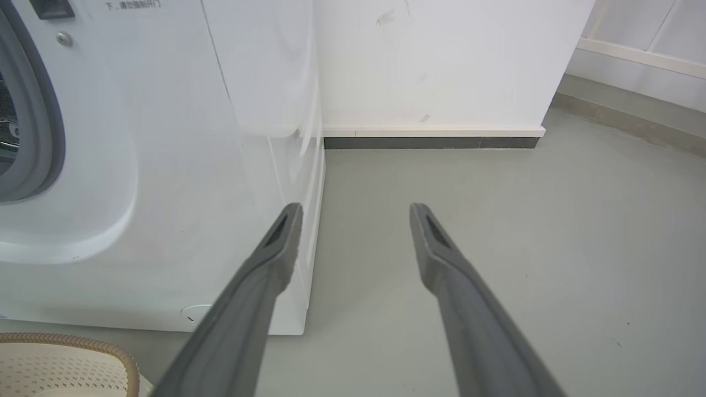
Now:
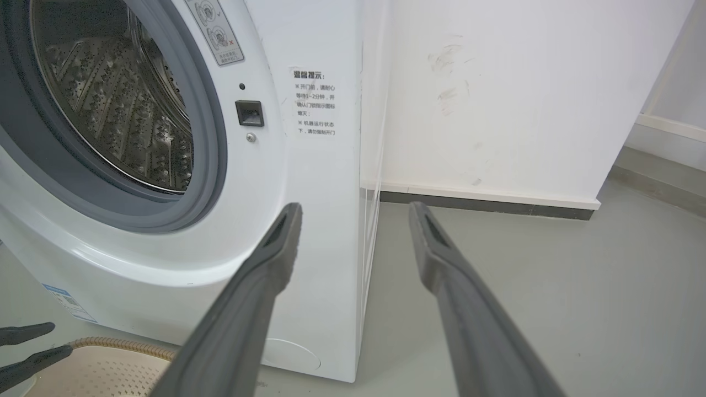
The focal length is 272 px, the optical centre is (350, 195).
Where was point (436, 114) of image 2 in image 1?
[375, 42]
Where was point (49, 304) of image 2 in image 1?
out of view
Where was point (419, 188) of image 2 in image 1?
[366, 130]
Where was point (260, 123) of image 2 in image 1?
[67, 13]
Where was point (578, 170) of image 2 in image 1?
[523, 97]
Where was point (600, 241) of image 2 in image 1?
[544, 167]
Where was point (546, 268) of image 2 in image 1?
[494, 198]
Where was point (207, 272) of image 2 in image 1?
[91, 241]
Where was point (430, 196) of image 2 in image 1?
[379, 138]
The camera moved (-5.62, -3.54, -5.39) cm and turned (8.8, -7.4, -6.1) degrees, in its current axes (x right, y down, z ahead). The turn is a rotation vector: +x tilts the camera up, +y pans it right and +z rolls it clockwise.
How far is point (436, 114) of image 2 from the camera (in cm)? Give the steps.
Same point in image 1: (375, 42)
Lens distortion: small
Without the rotation = (375, 42) rotated by (-8.8, 7.4, 6.1) degrees = (421, 95)
Disparity in y = 95 − 114 = -19 px
Pixels from centre = 95 − 195 = -100 px
Depth = (focal length × move down − pixels from centre × move ahead) ÷ disparity = (272 × (-3.54) − (-100) × (-5.39)) ÷ (-19) = (-962.88 − 539) ÷ (-19) = -1501.88 ÷ (-19) = 79.0 cm
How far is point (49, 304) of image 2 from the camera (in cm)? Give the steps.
Same point in image 1: out of view, so can't triangulate
Estimated depth ≈ 60.3 cm
